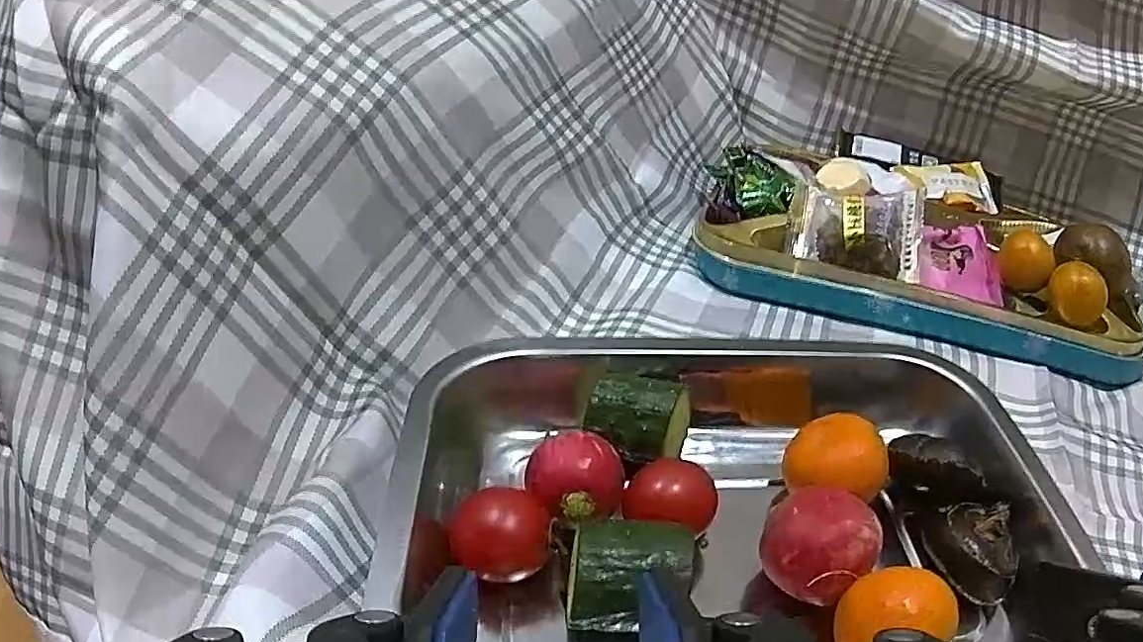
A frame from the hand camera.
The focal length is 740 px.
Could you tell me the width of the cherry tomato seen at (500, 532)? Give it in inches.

around 1.4 in

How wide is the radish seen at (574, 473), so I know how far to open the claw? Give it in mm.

around 35 mm

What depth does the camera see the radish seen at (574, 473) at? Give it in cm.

around 25.2 cm

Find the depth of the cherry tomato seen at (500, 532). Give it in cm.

around 23.7 cm

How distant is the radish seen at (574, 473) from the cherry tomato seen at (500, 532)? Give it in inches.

around 1.3 in

